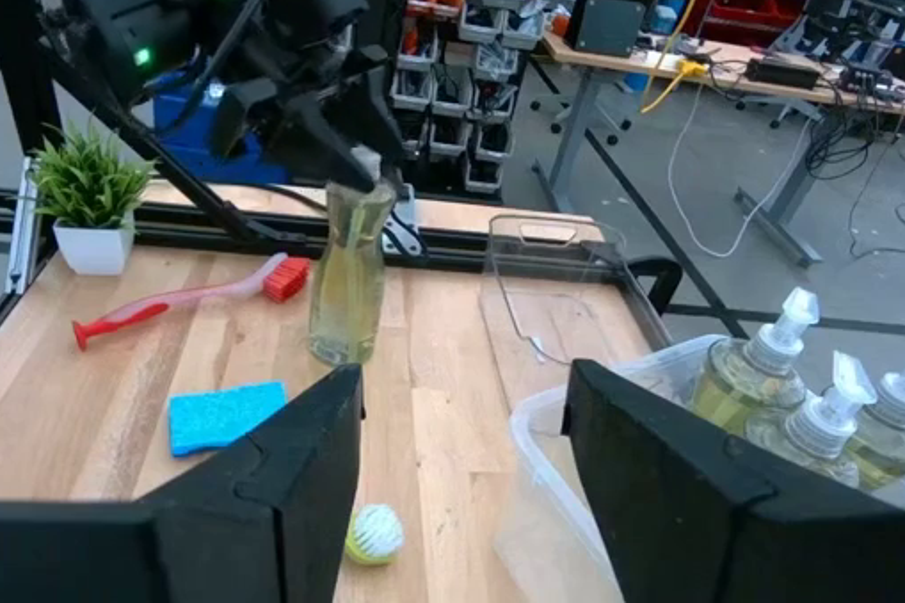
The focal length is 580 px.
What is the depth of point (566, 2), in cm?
225.8
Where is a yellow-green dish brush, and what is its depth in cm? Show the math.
Pixel: (376, 538)
Edges: (375, 506), (375, 564)
Apparent size = 564 - 506 = 58 px
True size ≈ 4.1 cm
Distance = focal length × true size / apparent size = 580 × 4.1 / 58 = 41.0 cm
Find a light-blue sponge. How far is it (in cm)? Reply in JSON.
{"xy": [214, 417], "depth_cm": 50.9}
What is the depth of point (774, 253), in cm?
279.2
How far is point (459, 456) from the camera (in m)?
0.533
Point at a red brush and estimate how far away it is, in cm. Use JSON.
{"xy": [281, 276], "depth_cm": 67.3}
